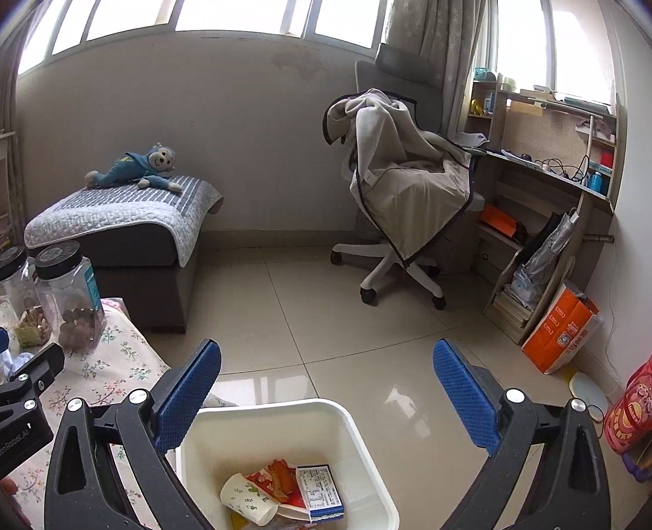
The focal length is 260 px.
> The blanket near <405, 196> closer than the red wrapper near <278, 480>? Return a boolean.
False
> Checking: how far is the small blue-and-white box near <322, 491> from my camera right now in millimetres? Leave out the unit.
293
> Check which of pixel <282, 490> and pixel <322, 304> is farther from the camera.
pixel <322, 304>
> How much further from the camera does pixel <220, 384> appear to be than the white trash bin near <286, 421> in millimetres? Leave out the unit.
276
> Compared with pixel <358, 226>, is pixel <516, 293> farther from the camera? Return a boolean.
False
